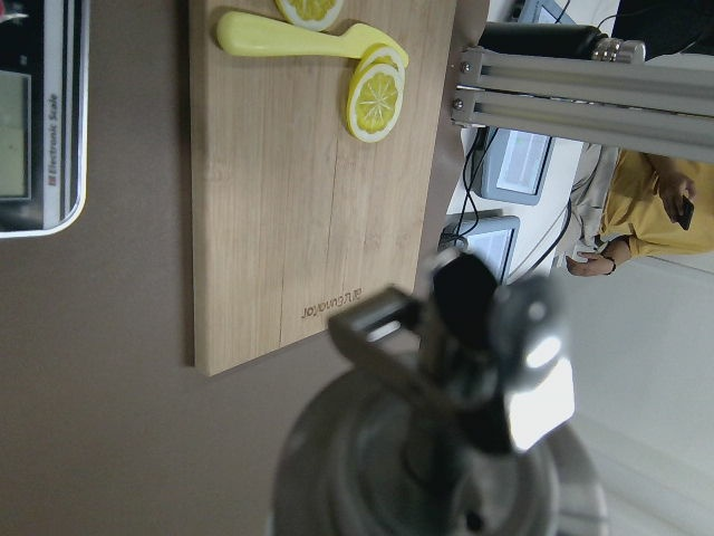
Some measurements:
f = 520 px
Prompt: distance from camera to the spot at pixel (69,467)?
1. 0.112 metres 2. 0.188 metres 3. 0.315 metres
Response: 3. 0.315 metres

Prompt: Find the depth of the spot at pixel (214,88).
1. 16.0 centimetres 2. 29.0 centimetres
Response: 2. 29.0 centimetres

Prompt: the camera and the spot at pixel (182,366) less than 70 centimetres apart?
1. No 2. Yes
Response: 2. Yes

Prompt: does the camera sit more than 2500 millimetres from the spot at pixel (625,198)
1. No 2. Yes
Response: 1. No

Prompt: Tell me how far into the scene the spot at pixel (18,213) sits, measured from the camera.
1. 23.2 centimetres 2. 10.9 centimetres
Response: 1. 23.2 centimetres

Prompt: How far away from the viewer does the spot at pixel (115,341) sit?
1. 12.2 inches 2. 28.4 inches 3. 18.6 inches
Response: 1. 12.2 inches

